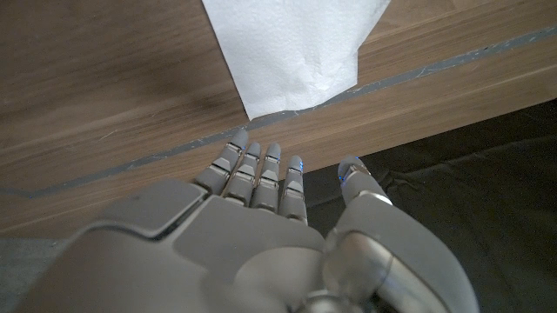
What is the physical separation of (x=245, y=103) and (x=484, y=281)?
53.8cm

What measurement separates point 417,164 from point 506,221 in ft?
0.62

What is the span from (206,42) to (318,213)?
0.40 metres

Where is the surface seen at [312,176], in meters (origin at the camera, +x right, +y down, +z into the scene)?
(0.078, 0.030, 0.501)

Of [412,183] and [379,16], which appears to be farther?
[412,183]

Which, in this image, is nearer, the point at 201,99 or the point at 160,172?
the point at 201,99

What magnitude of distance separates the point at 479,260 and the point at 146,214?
57.2 cm

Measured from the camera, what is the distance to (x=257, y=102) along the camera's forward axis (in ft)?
0.76

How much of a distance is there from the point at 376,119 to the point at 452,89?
13.0 cm

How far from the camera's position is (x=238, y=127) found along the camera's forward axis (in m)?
0.27

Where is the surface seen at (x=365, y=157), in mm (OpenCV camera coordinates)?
(217, -13, 500)

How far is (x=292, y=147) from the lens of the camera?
0.36 m

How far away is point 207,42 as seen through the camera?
0.16 metres

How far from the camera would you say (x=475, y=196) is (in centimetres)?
43.1

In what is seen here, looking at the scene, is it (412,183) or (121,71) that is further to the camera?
(412,183)

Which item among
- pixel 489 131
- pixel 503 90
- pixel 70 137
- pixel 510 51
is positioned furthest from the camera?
pixel 489 131

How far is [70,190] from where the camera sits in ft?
0.96

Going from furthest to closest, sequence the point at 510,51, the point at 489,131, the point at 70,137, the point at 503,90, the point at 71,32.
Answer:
the point at 489,131 > the point at 503,90 > the point at 510,51 > the point at 70,137 > the point at 71,32

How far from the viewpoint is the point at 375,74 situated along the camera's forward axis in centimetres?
24.5

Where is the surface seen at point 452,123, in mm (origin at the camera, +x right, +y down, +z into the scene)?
(407, -89, 463)

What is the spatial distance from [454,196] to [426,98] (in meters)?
0.25

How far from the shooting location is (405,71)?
0.839 ft

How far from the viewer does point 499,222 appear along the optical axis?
40.6cm
